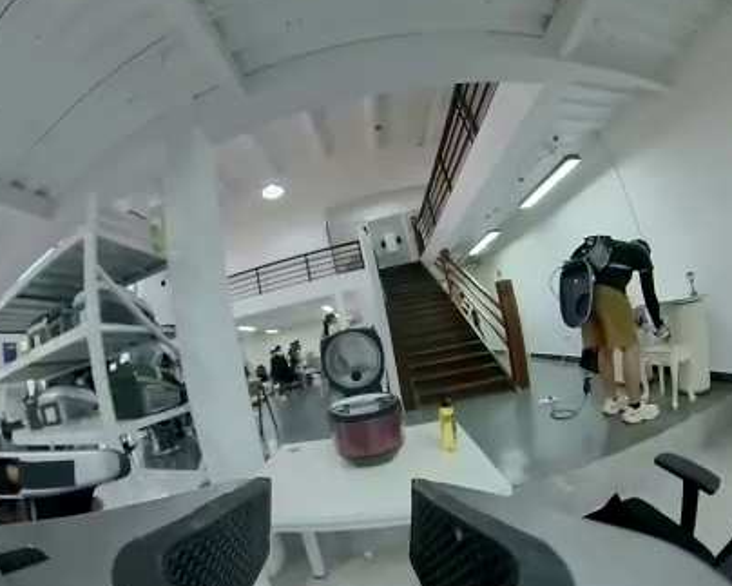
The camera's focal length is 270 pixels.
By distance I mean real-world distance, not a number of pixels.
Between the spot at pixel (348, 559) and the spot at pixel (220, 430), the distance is 2.8ft.
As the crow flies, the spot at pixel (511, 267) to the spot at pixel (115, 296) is 17.4ft.
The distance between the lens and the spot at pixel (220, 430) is 3.5ft.
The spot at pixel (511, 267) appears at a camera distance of 15.5ft.
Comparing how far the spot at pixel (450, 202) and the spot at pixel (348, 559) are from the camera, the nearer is the spot at pixel (348, 559).
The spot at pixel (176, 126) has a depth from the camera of 4.6ft.
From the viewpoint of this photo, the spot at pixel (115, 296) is 3.0ft away.
